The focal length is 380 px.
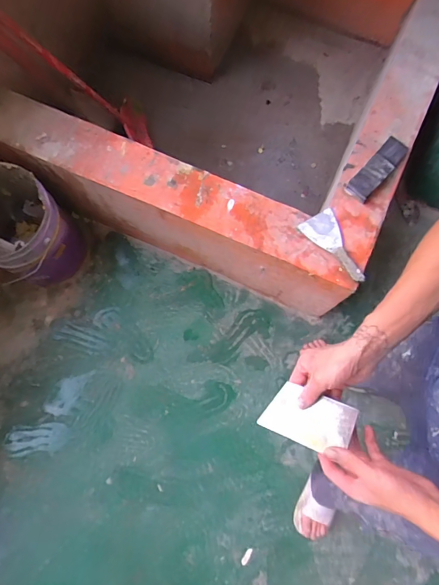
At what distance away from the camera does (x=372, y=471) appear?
0.472 metres

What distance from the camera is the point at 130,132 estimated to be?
1.435m

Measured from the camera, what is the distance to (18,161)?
1134 mm

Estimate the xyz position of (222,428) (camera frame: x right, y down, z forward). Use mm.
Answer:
(12, 467, 1321)

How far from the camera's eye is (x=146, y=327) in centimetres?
137.9

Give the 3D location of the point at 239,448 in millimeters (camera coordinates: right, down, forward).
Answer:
(70, 530, 1308)

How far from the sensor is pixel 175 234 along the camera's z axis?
1.242 m

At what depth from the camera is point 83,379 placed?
1340 millimetres

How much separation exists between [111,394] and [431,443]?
3.431ft

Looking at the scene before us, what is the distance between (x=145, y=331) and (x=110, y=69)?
107.2 cm

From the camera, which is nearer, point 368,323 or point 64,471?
point 368,323

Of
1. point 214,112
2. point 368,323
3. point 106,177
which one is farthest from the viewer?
point 214,112

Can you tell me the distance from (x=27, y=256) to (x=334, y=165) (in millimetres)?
1119

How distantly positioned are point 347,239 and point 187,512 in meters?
0.993

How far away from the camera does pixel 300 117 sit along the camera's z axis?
59.25 inches

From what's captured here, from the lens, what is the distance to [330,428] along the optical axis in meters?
0.538

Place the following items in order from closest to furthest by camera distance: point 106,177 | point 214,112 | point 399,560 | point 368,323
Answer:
point 368,323
point 106,177
point 399,560
point 214,112

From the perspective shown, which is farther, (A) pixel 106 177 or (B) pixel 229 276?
(B) pixel 229 276

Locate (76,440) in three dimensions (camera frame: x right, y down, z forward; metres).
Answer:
(-0.479, 0.497, 1.286)

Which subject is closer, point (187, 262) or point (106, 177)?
point (106, 177)

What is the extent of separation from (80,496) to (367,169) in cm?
133.4

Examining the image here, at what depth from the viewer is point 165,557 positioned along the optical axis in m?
1.215

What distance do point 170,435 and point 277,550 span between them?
497mm
